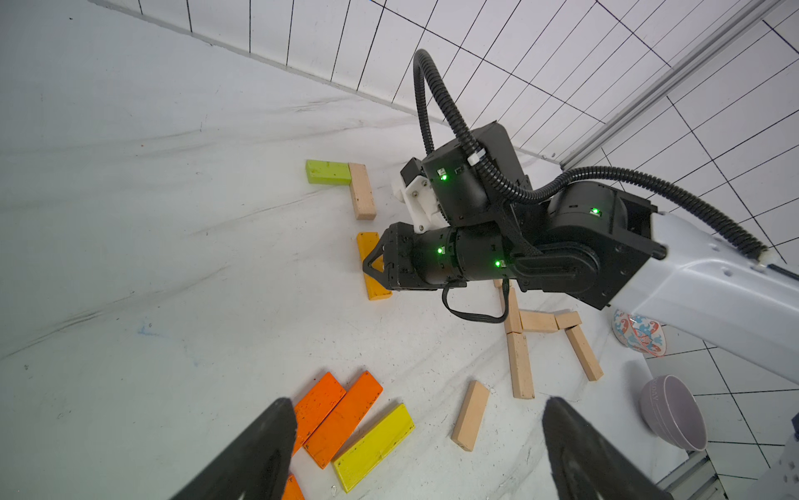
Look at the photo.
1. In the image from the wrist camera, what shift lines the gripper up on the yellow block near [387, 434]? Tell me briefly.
Correction is 2.8 cm left and 21.5 cm down.
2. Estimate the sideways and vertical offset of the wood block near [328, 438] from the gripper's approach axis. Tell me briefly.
Move 8.4 cm left and 19.2 cm down.
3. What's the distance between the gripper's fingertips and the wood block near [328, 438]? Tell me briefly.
I'd put it at 23.6 cm.
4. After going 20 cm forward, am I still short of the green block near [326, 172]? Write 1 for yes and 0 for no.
1
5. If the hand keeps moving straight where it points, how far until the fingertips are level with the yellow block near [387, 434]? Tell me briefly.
About 12.5 cm.
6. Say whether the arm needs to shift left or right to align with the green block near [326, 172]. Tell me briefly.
That's left.
